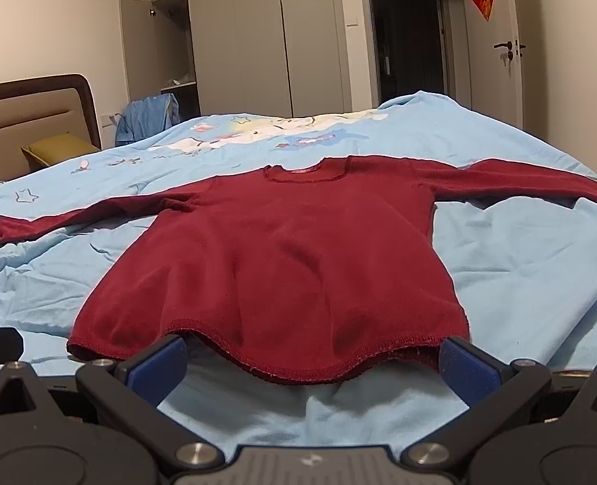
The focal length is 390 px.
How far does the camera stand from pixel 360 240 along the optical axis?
37.0 cm

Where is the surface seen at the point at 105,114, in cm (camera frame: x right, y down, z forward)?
(-158.0, -104.7, 282.9)

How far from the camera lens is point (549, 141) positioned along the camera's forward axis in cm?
230.8

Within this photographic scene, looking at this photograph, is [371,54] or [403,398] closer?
[403,398]

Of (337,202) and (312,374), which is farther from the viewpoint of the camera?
(337,202)

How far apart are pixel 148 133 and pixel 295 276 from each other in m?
3.021

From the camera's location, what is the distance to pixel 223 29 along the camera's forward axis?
309.0cm

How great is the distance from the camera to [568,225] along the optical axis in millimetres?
380

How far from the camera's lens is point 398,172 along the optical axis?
60.5cm

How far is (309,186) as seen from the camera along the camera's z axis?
63.4 cm

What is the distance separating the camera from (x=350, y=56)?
2.987 meters

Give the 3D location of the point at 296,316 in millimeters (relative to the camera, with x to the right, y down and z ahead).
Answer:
(-2, 61, 322)

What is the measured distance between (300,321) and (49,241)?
0.434 meters

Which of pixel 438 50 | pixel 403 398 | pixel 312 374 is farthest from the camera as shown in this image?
pixel 438 50

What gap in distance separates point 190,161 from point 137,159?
1.231 feet

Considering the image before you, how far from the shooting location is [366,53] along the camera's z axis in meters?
2.952

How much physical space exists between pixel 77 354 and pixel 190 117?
3590mm

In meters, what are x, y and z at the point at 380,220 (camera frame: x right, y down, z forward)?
(0.088, -0.023, 0.418)

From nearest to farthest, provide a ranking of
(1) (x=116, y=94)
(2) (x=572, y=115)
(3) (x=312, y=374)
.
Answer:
(3) (x=312, y=374), (2) (x=572, y=115), (1) (x=116, y=94)

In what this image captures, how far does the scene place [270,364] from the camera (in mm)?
281

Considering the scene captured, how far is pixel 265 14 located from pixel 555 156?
305.7 centimetres

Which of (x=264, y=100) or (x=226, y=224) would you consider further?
(x=264, y=100)

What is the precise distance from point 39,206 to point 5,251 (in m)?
0.383
